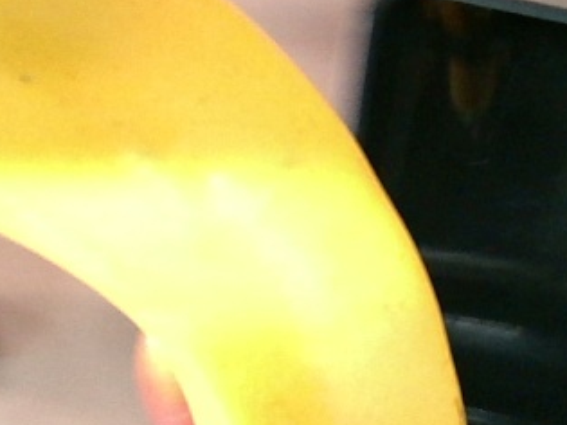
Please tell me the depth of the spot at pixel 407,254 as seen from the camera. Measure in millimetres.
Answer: 110
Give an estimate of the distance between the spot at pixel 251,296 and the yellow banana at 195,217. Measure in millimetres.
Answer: 14
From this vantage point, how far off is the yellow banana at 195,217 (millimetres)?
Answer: 101
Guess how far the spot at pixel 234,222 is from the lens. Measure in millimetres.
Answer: 101
